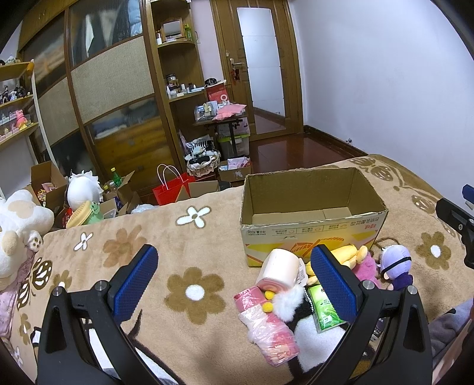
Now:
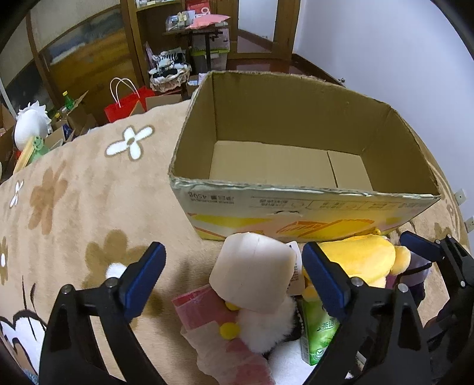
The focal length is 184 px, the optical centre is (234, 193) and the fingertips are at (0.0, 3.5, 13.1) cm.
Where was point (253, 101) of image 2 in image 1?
[271, 189]
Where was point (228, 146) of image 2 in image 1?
[260, 216]
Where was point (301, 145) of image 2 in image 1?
[304, 209]
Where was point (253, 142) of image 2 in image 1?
[275, 212]
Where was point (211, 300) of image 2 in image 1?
[256, 293]
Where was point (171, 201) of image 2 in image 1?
[230, 249]
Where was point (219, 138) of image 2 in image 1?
[255, 212]
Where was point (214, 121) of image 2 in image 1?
[251, 203]
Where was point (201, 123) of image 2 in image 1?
[246, 205]
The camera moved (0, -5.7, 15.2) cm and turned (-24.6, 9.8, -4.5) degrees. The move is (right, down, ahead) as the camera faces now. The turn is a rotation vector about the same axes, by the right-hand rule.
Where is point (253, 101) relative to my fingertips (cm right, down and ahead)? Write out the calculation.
In image 1: (271, 189)
Lens distortion: small
With the camera's turn undone = (271, 189) rotated by (24.6, -9.8, 4.5) degrees = (244, 107)
Parallax in x = 244 - 253 = -9 px, too small to triangulate
Depth by eye ≈ 18.8 cm
Right of the camera ≈ 2.1 cm
Down from the camera ≈ -10.4 cm
From the fingertips = (right, down, depth) - fingertips = (2.1, -10.4, 18.8) - (0.0, 3.5, 13.1) = (2.1, -13.9, 5.7) cm
Between the fingers? no
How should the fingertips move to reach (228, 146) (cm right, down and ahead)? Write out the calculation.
In image 1: (260, 216)
Lens distortion: too large to triangulate
Depth by eye ≈ 24.3 cm
Right of the camera ≈ -0.8 cm
Down from the camera ≈ -6.5 cm
From the fingertips = (right, down, depth) - fingertips = (-0.8, -6.5, 24.3) - (0.0, 3.5, 13.1) = (-0.8, -10.0, 11.2) cm
Between the fingers? no
